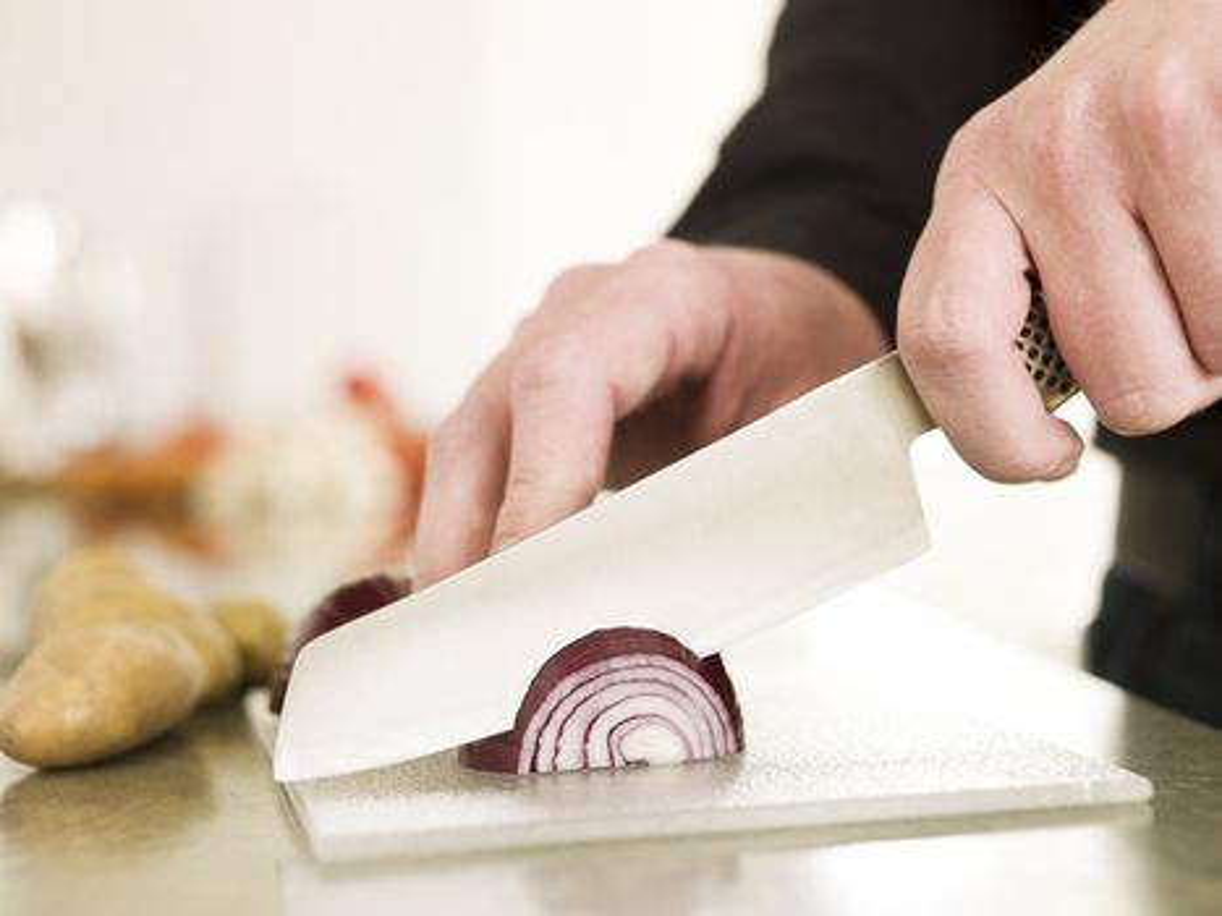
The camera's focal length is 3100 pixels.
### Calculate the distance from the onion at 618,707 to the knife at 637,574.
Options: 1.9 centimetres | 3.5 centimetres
3.5 centimetres

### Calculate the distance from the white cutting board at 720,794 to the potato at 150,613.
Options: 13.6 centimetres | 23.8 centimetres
23.8 centimetres

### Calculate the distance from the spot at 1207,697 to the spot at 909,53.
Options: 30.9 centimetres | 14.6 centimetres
30.9 centimetres

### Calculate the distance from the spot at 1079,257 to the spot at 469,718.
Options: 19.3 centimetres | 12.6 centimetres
19.3 centimetres

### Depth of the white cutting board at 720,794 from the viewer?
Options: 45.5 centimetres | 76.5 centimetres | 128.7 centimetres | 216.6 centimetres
76.5 centimetres

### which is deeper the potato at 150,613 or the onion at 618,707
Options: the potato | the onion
the potato

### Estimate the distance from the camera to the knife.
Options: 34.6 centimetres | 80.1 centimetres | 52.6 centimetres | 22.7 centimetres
80.1 centimetres

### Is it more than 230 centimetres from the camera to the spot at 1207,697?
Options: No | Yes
No

